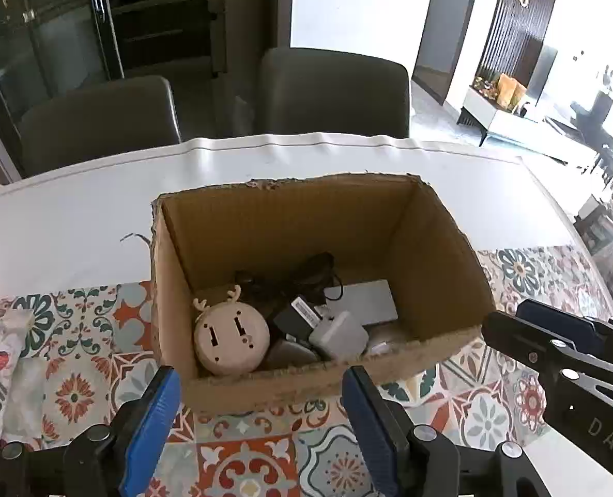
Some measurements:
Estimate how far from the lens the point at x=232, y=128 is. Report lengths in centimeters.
152.7 centimeters
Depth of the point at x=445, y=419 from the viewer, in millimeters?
291 millimeters
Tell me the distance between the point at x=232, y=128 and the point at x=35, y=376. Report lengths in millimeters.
1492 millimeters
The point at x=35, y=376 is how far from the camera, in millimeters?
248 millimeters
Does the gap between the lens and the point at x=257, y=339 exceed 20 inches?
no
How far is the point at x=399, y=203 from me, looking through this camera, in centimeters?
30.2 centimeters
